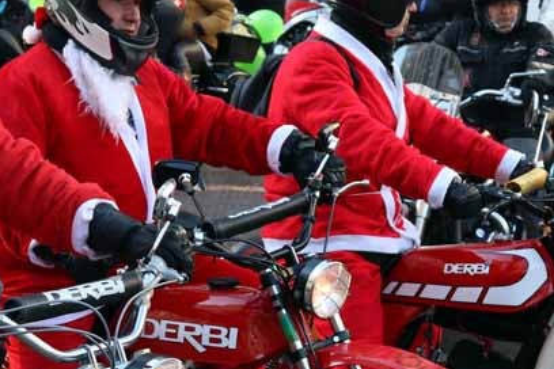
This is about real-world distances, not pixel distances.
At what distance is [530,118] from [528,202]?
3.54m

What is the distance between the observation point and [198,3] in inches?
533

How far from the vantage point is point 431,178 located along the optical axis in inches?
194

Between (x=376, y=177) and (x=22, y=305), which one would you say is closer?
(x=22, y=305)

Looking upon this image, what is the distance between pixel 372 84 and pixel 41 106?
115cm

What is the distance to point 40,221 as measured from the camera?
12.2 feet

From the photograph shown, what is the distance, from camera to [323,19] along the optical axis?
17.8ft

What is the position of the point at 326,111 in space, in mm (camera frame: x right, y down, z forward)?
(152, -223, 5167)

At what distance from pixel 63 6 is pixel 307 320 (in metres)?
1.12

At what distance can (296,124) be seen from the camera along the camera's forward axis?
5.24 meters

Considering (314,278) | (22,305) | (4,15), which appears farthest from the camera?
(4,15)

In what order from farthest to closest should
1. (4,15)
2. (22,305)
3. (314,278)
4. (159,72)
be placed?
(4,15) → (159,72) → (314,278) → (22,305)

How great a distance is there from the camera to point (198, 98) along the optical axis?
498cm

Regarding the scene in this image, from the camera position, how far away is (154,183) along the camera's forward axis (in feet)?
15.6

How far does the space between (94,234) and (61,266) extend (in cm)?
109

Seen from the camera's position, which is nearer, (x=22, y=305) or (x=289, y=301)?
(x=22, y=305)

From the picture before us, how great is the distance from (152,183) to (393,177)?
2.43 ft

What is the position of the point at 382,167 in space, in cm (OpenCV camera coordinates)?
(32, -5, 505)

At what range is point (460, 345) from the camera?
17.4ft

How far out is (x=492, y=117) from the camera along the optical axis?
8618mm

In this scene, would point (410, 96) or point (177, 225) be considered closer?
point (177, 225)

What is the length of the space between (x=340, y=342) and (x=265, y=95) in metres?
4.61

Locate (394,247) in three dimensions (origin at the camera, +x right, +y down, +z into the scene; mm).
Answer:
(368, 198, 5274)
